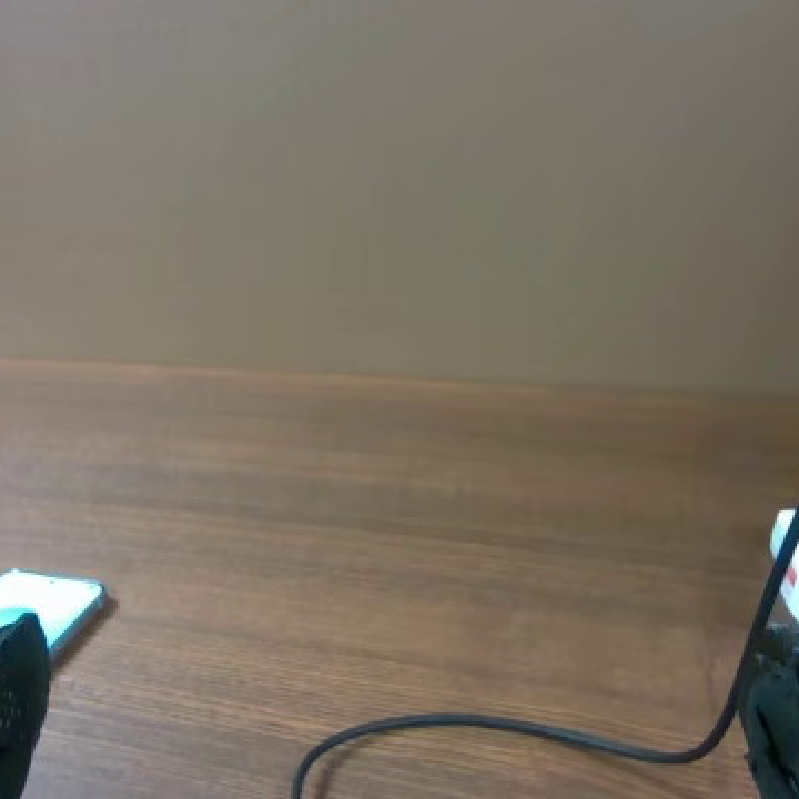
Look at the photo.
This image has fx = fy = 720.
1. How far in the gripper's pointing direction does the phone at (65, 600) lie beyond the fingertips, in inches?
9.0 in in the pointing direction.
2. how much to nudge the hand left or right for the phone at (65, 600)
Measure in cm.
Something like 17.7 cm to the left.
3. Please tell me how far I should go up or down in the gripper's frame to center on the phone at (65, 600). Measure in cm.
It's 18.4 cm down in the gripper's frame.
